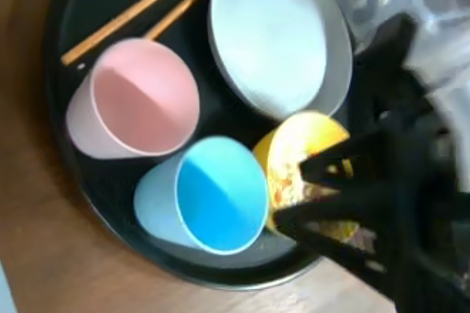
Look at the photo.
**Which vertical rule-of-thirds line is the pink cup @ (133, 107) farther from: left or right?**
right

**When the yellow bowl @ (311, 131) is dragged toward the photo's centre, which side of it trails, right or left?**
right

